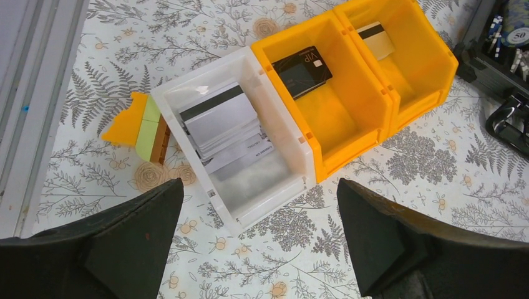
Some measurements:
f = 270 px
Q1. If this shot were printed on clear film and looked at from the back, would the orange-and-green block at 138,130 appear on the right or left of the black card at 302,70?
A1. right

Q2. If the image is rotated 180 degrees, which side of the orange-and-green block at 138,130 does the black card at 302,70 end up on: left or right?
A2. left

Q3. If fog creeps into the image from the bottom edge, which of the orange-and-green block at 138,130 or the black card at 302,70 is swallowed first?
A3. the orange-and-green block

